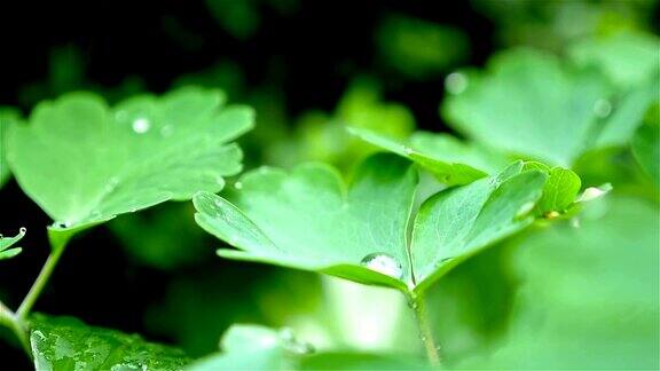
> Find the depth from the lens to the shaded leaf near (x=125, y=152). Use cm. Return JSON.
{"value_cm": 19}
